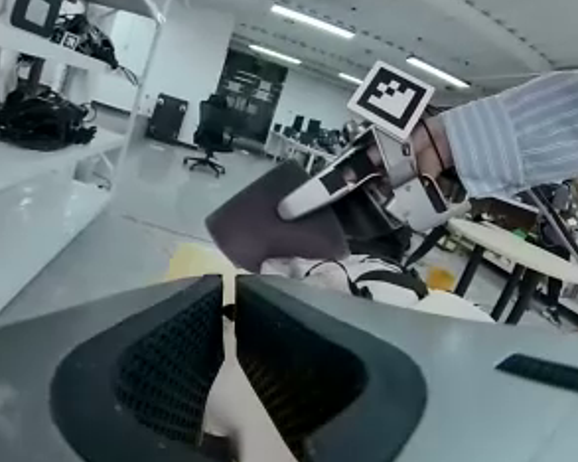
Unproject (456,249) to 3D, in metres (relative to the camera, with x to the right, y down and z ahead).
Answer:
(2.468, 0.374, 4.465)

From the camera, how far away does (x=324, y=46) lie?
4.470 m

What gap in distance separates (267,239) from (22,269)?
3.861ft

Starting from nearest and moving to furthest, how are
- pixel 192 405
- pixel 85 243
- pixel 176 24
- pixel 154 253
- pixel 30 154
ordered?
pixel 192 405 < pixel 30 154 < pixel 85 243 < pixel 154 253 < pixel 176 24

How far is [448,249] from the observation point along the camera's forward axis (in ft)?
14.639

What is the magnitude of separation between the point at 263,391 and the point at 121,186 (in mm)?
2811

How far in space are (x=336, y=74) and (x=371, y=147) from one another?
17.501ft

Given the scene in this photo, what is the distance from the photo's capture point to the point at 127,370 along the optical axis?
0.201 feet

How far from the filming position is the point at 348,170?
0.290m

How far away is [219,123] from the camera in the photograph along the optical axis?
13.626 ft

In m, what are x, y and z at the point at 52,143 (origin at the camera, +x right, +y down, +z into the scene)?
(-0.912, -0.288, 0.900)

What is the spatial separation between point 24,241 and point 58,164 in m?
0.473

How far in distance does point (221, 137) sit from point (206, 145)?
0.279 meters

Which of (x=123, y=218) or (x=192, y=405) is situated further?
(x=123, y=218)

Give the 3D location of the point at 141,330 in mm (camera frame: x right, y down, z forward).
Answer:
(-34, 26, 69)

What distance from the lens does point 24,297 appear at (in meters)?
0.989

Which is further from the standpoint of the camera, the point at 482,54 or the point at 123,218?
the point at 482,54

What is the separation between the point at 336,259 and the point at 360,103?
0.537 ft

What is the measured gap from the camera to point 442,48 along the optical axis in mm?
3879

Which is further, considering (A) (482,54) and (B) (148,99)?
(B) (148,99)

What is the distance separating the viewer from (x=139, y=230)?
1.956 m

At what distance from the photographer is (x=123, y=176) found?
2667mm

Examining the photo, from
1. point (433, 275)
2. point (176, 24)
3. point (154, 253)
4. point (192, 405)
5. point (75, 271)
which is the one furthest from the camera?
point (176, 24)
